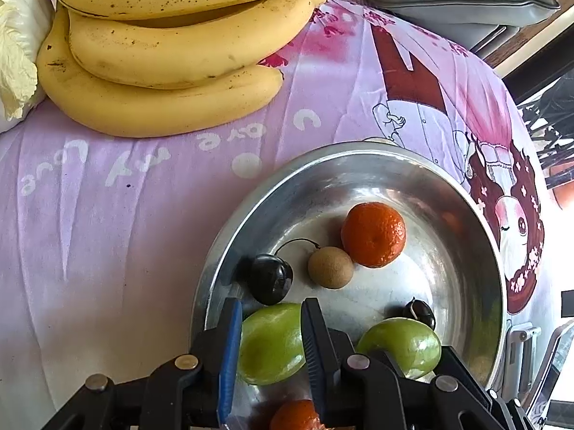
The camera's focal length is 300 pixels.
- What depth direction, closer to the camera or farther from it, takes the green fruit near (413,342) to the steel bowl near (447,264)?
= farther
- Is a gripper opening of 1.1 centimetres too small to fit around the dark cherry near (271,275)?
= yes
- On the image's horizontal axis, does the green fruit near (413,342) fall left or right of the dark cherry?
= right
